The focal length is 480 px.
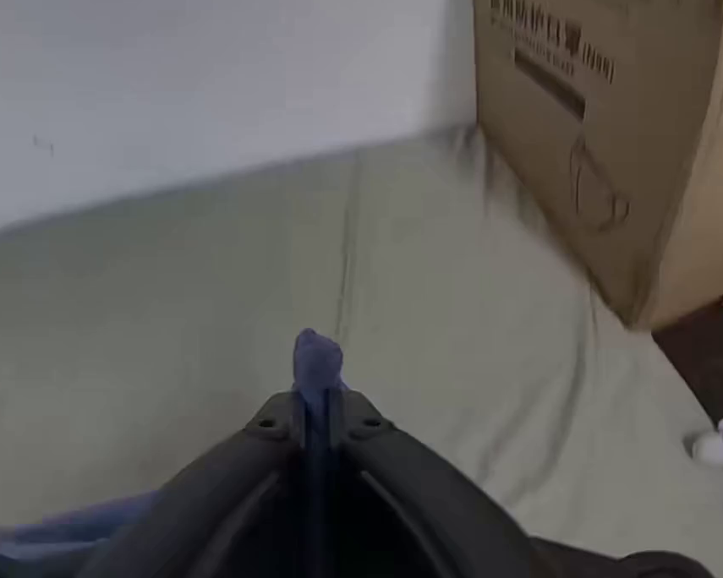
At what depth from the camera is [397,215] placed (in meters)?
0.79

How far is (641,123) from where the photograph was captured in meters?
0.46

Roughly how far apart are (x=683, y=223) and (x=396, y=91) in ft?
2.08

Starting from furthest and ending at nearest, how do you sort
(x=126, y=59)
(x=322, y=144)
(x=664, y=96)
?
(x=322, y=144) > (x=126, y=59) > (x=664, y=96)

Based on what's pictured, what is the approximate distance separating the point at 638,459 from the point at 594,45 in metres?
0.48

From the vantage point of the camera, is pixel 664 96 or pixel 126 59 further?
pixel 126 59

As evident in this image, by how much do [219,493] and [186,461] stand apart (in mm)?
507

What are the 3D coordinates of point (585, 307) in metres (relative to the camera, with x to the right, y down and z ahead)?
(0.302, 0.033, 0.611)

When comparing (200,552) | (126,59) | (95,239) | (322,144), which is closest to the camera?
(200,552)

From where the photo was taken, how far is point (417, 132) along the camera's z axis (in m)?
0.98

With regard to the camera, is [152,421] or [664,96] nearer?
[664,96]

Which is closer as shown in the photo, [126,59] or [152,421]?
[152,421]

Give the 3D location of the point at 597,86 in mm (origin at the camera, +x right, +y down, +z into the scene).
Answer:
(300, -236, 516)

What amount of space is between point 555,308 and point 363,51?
585 millimetres

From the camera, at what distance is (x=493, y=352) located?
1.919 feet

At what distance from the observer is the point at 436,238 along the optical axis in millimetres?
740

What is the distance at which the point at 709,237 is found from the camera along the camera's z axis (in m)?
0.48

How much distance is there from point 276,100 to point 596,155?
60.2 centimetres

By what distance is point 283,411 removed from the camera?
0.349ft

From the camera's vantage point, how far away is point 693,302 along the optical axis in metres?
0.57

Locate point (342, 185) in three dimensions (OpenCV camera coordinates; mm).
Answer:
(-34, -191, 874)

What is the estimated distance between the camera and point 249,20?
753 millimetres

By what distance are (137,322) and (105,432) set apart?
0.19 meters
